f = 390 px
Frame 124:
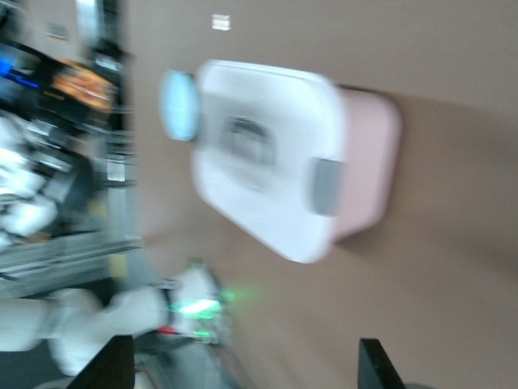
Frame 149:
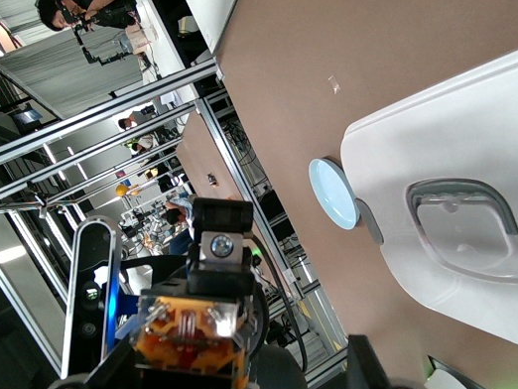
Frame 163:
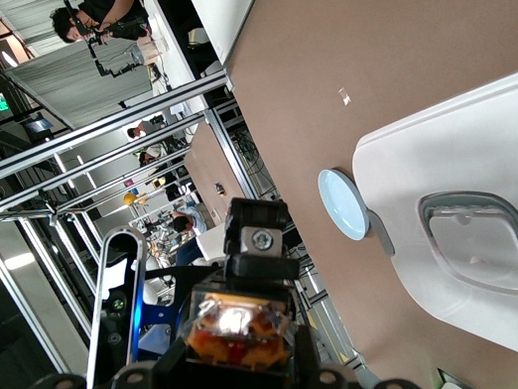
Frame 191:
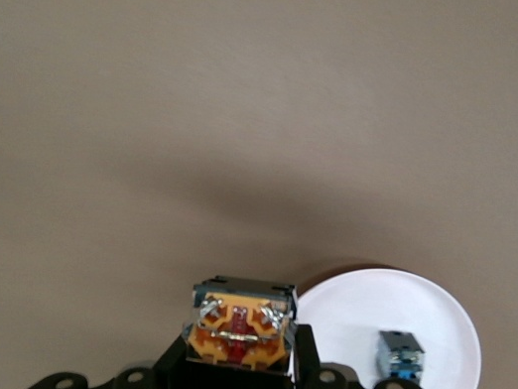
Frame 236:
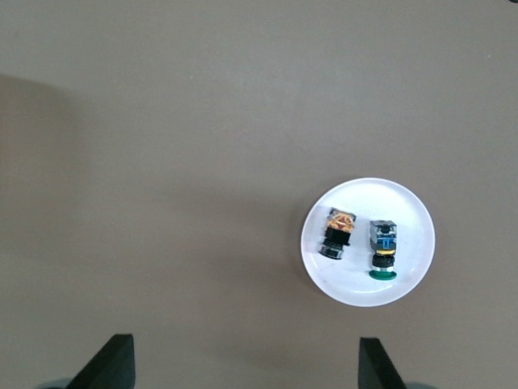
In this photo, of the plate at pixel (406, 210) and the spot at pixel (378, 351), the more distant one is the plate at pixel (406, 210).
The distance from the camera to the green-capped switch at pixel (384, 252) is 510 millimeters.
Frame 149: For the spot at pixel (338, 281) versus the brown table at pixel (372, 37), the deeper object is the spot at pixel (338, 281).
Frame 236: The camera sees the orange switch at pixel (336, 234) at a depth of 512 millimeters.
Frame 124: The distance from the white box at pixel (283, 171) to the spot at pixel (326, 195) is 77 millimeters.
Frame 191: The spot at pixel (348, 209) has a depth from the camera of 321 millimeters.
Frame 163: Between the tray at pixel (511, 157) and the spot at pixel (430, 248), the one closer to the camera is the tray at pixel (511, 157).
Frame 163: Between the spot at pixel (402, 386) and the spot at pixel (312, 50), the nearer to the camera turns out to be the spot at pixel (402, 386).
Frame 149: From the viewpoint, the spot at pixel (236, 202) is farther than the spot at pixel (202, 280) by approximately 34 millimeters.
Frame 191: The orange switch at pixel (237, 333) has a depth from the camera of 129 millimeters.
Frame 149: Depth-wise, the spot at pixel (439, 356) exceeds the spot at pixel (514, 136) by 576 millimeters.
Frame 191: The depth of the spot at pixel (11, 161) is 330 millimeters.
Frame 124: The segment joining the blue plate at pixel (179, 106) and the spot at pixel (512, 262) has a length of 879 millimeters.
